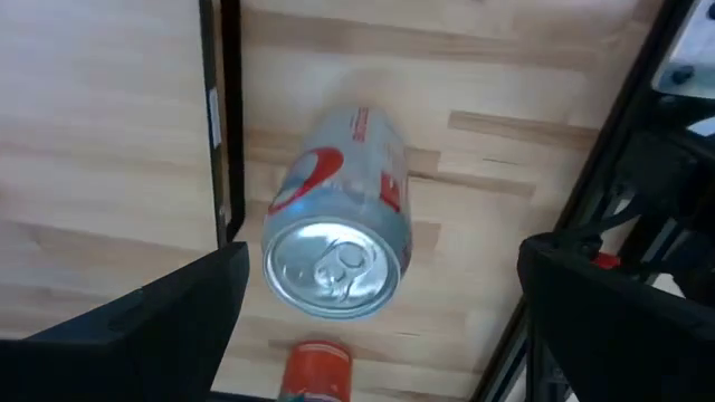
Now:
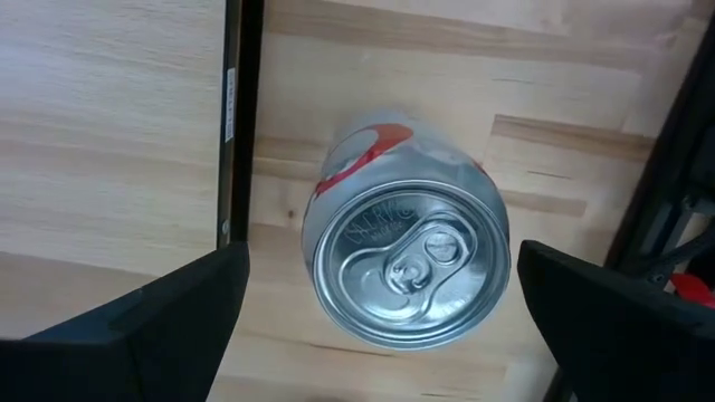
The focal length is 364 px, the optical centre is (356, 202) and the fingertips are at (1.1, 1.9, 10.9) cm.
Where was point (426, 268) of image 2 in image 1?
[341, 271]
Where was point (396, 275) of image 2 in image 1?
[320, 275]
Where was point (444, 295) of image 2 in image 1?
[357, 287]
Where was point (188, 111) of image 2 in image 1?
[180, 127]
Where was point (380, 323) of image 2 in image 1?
[316, 302]
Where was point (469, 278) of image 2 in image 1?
[374, 278]
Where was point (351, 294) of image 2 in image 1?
[293, 285]
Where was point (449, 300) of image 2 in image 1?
[361, 291]
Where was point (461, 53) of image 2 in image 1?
[421, 57]
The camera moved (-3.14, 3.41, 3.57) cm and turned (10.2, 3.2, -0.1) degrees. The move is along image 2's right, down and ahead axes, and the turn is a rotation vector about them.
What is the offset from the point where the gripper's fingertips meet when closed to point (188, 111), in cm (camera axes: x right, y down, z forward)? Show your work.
Same point in image 1: (180, 127)
Lens distortion: small
With the camera's turn undone = (180, 127) rotated by (-10.2, -3.2, 0.1) degrees = (158, 191)
Shift in y = 191 - 111 = 80 px
Pixels from centre = 191 - 202 = -11 px
Depth = (focal length · move down - pixels from centre · move ahead) / shift = (364 · 3.41 - (-11) · 3.57) / 80 = (1241.24 - (-39.27)) / 80 = 1280.51 / 80 = 16.0 cm
Right of the camera ≈ -7.5 cm
Down from the camera ≈ -4.1 cm
From the fingertips = (right, down, depth) - fingertips = (-7.5, -4.1, 16.0) - (1.1, 1.9, 10.9) = (-8.6, -6.0, 5.1) cm
Between the fingers? no
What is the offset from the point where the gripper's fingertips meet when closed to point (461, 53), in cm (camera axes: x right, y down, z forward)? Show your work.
Same point in image 1: (421, 57)
Lens distortion: small
With the camera's turn undone = (421, 57) rotated by (-10.2, -3.2, 0.1) degrees = (398, 129)
Shift in y = 129 - 53 = 76 px
Pixels from centre = 129 - 202 = -73 px
Depth = (focal length · move down - pixels from centre · move ahead) / shift = (364 · 3.41 - (-73) · 3.57) / 76 = (1241.24 - (-260.61)) / 76 = 1501.85 / 76 = 19.8 cm
Right of the camera ≈ 5.8 cm
Down from the camera ≈ -8.2 cm
From the fingertips = (right, down, depth) - fingertips = (5.8, -8.2, 19.8) - (1.1, 1.9, 10.9) = (4.7, -10.1, 8.9) cm
Between the fingers? no
